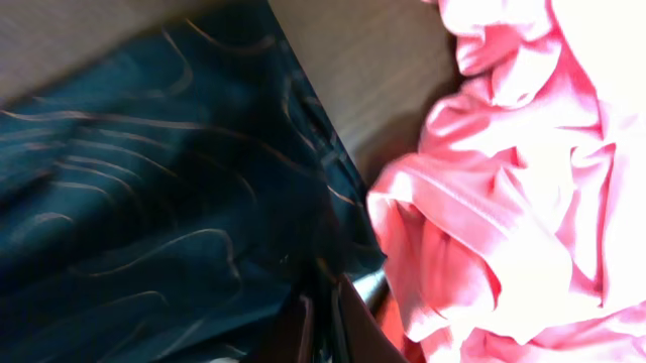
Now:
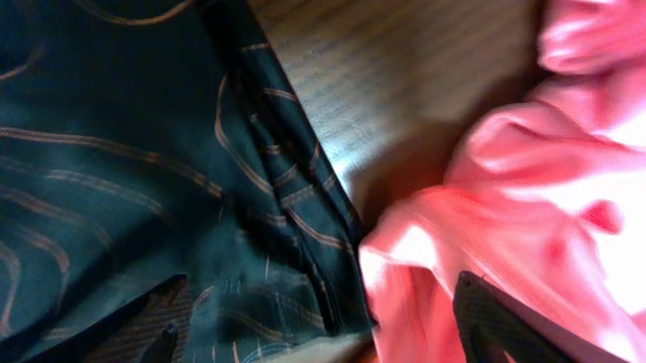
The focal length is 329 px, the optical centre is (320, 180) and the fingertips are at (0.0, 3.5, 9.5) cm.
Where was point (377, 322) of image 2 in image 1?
[385, 251]
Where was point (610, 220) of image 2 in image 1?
[519, 159]
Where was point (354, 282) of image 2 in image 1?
[365, 229]
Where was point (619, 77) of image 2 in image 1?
[495, 71]
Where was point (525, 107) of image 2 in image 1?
[453, 96]
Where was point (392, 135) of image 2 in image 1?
[379, 123]
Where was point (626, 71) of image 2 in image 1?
[498, 67]
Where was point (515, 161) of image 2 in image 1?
[453, 128]
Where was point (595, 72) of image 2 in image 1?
[484, 70]
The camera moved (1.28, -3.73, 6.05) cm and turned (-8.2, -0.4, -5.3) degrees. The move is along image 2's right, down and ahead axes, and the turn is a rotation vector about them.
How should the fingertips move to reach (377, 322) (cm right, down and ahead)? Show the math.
Same point in image 1: (385, 251)
Lens distortion: small
With the camera's turn undone = (385, 251) rotated by (8.2, 0.4, 5.3) degrees = (381, 209)
Disparity in y = 209 - 322 = -113 px
Pixels from centre = 209 - 180 = 29 px
Depth = (focal length * move down - pixels from centre * move ahead) / disparity = (329 * (-3.73) - 29 * 6.05) / (-113) = (-1227.17 - 175.45) / (-113) = -1402.62 / (-113) = 12.4 cm
Right of the camera = (x - centre x) * depth / focal length = (377 - 320) * 12.4 / 329 = 2.1 cm
Down from the camera = (y - centre y) * depth / focal length = (322 - 180) * 12.4 / 329 = 5.4 cm
Offset = (right, down, depth) - fingertips = (2.1, 5.4, 12.4) - (0.0, 3.5, 9.5) = (2.1, 1.9, 2.9) cm
Would the fingertips close on that exact spot? no
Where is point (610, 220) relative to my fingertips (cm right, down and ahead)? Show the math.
Same point in image 1: (519, 159)
Lens distortion: small
With the camera's turn undone = (519, 159) rotated by (8.2, 0.4, 5.3) degrees = (529, 130)
Disparity in y = 130 - 220 = -90 px
Pixels from centre = 130 - 180 = -50 px
Depth = (focal length * move down - pixels from centre * move ahead) / disparity = (329 * (-3.73) - (-50) * 6.05) / (-90) = (-1227.17 - (-302.5)) / (-90) = -924.67 / (-90) = 10.3 cm
Right of the camera = (x - centre x) * depth / focal length = (610 - 320) * 10.3 / 329 = 9.1 cm
Down from the camera = (y - centre y) * depth / focal length = (220 - 180) * 10.3 / 329 = 1.3 cm
Offset = (right, down, depth) - fingertips = (9.1, 1.3, 10.3) - (0.0, 3.5, 9.5) = (9.1, -2.2, 0.8) cm
Would the fingertips close on that exact spot? no
